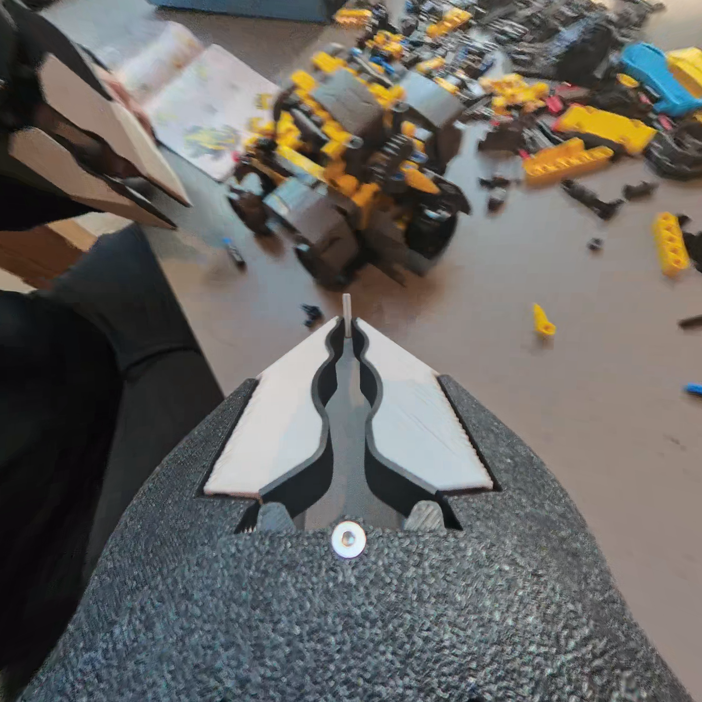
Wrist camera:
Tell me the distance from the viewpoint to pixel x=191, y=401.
About 31.5 centimeters.

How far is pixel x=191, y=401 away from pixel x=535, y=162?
About 37.4 centimeters.

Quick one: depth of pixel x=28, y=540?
About 24.6 centimeters.

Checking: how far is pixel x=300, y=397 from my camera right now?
About 8.8 centimeters.

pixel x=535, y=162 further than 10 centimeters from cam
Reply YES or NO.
YES.

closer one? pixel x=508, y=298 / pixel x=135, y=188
Pixel x=508, y=298.

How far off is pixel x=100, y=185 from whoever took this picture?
About 18.8 centimeters.

